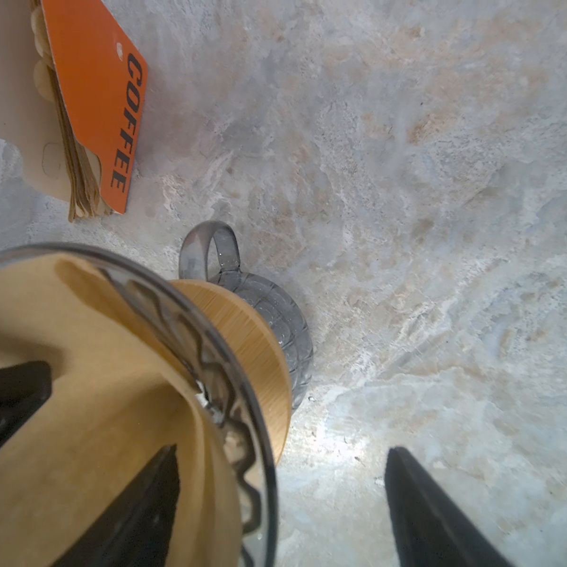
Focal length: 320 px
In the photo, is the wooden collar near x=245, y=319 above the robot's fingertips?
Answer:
Yes
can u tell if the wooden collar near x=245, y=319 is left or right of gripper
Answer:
Left
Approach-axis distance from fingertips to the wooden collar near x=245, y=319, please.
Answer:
50 mm
